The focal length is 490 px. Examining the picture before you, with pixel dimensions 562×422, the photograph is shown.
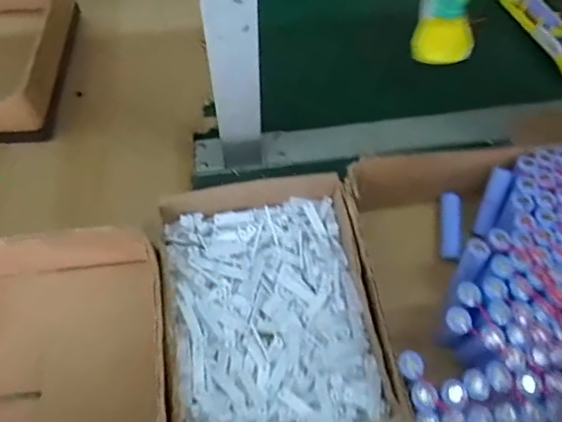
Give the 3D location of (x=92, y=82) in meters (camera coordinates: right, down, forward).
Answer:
(-0.222, -0.151, 0.562)

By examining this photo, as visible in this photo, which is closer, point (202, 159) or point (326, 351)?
point (326, 351)

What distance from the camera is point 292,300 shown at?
17.60 inches

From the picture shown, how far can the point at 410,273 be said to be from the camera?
0.477 m

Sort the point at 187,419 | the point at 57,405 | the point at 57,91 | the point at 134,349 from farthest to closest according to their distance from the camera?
the point at 57,91 > the point at 134,349 > the point at 57,405 > the point at 187,419

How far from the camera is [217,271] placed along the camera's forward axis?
1.467ft

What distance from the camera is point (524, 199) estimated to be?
435 mm

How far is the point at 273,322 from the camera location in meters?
0.448

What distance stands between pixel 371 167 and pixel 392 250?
93 millimetres

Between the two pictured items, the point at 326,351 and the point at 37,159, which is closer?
the point at 326,351

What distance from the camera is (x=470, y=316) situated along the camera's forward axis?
0.391 meters

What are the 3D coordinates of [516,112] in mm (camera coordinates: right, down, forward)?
(265, -113, 555)

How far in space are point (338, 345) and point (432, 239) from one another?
0.491 feet

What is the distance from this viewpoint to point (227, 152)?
1.617 feet

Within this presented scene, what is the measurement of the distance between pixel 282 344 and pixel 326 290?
5.9 cm

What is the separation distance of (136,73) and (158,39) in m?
0.057

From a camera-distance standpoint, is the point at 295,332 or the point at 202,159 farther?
the point at 202,159

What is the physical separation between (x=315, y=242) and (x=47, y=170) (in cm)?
28.8

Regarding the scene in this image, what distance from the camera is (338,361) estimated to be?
407 millimetres

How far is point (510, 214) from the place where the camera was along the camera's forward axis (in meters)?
0.438

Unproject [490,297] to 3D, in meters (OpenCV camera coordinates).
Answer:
(0.163, 0.065, 0.397)

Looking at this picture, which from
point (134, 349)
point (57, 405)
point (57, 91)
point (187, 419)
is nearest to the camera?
point (187, 419)

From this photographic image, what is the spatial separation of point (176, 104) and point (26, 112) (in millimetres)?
157
